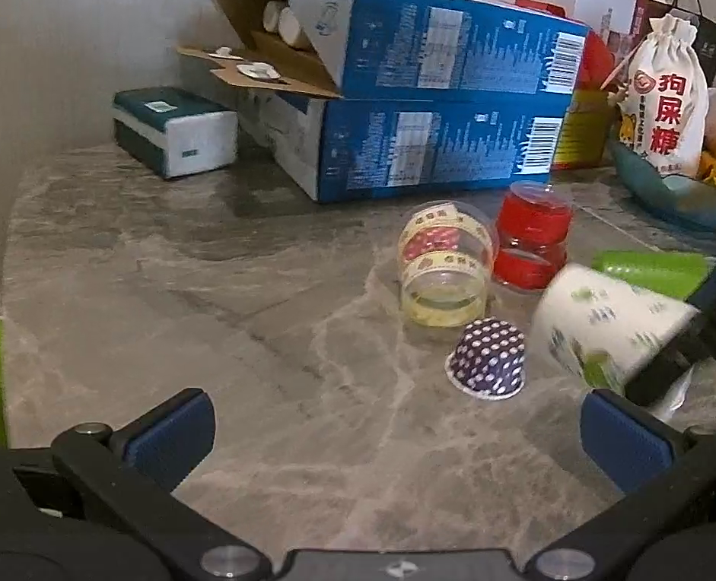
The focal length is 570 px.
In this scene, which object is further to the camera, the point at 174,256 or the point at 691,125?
the point at 691,125

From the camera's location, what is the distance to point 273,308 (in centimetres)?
38.2

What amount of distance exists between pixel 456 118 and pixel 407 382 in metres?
0.315

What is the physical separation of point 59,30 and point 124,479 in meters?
0.623

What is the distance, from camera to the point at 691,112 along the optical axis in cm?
53.1

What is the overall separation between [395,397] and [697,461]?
248 mm

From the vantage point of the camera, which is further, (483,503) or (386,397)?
(386,397)

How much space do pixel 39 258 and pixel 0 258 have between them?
0.301 meters

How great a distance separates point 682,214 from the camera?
571 millimetres

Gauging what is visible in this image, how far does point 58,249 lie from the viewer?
1.349 ft

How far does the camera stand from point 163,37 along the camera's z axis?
0.594m

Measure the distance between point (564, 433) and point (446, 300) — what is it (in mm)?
111

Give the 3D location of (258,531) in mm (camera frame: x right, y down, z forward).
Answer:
(-46, 108, 236)

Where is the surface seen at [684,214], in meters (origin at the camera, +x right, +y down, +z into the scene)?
(0.369, -0.085, 0.565)

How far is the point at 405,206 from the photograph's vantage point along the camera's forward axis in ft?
1.808

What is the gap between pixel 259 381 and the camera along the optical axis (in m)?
0.321

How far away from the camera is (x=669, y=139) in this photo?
1.780 ft

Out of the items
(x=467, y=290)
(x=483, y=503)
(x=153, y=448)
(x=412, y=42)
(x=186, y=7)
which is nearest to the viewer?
(x=153, y=448)

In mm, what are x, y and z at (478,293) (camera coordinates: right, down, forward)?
(77, 2, 355)

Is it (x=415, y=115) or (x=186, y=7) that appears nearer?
(x=415, y=115)

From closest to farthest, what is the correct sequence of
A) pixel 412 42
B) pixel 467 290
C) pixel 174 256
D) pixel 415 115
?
1. pixel 467 290
2. pixel 174 256
3. pixel 412 42
4. pixel 415 115

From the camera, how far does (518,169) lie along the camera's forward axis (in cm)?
62.4

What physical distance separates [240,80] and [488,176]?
0.294 metres
